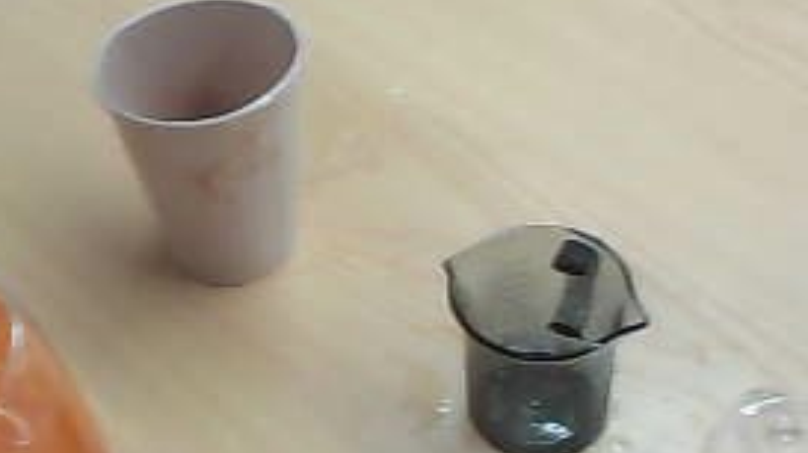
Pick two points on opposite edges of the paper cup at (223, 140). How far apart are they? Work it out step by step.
True span: about 6.2 cm
Edges: (123, 136), (297, 143)
Span in the image = sqrt((297 - 123)^2 + (143 - 136)^2) = 174 px
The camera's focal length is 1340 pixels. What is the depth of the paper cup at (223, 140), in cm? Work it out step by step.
Depth = focal length * true span / span in the image = 1340 * 6.2 / 174 = 47.7 cm
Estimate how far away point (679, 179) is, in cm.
54.5
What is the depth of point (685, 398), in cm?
47.1
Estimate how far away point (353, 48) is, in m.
0.62
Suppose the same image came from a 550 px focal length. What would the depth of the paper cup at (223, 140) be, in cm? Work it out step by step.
Depth = focal length * true span / span in the image = 550 * 6.2 / 174 = 19.6 cm
